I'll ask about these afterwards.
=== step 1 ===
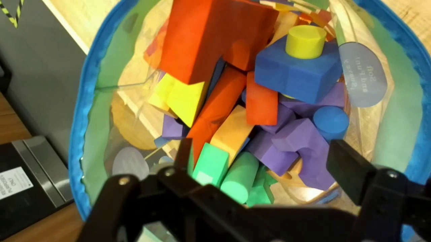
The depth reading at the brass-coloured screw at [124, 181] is 0.103 m.
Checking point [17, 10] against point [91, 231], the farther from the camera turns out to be point [17, 10].
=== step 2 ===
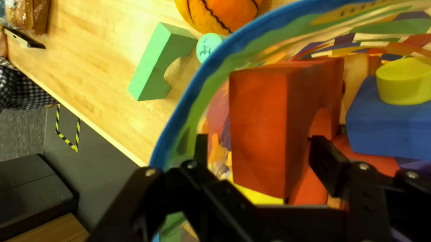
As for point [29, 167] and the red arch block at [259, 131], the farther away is point [29, 167].
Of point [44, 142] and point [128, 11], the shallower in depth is point [128, 11].
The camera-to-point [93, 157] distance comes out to 2.335 m.
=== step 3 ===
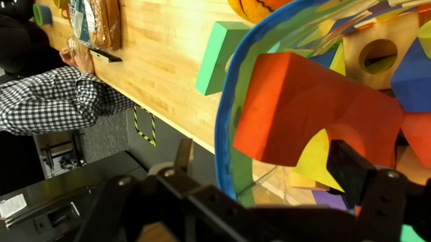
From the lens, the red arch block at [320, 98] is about 0.176 m away.
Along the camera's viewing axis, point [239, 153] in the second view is 0.154 m out.
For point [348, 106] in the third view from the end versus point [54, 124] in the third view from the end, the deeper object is point [54, 124] in the third view from the end.
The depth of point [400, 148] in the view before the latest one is 0.189 m.
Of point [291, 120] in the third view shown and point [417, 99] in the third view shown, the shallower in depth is point [291, 120] in the third view shown.
